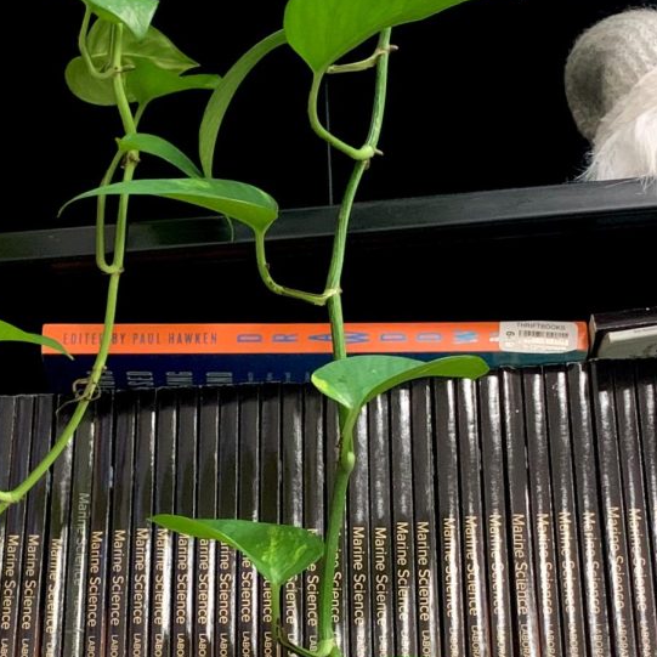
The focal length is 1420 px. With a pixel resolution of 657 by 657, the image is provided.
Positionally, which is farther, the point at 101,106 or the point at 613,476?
the point at 101,106

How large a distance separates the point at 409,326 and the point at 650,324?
0.41ft

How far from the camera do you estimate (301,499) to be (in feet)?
2.50

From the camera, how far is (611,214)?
74 centimetres

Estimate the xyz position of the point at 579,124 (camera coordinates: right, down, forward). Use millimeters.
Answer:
(154, -126, 892)

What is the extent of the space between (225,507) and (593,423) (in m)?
0.20

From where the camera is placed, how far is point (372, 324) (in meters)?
0.78

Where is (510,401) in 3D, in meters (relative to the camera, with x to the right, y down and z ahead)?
(0.09, 0.04, 0.77)

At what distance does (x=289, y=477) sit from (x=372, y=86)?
1.06 ft

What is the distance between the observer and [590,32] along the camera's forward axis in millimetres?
879

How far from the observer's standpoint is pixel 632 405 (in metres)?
0.77

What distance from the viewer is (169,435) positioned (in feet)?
2.53

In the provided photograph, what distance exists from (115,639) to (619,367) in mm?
298

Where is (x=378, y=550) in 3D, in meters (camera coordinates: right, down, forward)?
(0.02, 0.11, 0.74)

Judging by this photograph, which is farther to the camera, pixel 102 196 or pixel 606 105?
pixel 606 105

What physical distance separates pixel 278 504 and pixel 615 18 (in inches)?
14.2

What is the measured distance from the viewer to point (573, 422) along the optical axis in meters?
0.76

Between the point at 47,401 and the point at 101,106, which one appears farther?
the point at 101,106

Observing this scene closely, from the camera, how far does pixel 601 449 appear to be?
757 millimetres

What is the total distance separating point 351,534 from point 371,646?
0.06 meters

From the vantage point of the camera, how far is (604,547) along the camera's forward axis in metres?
0.74
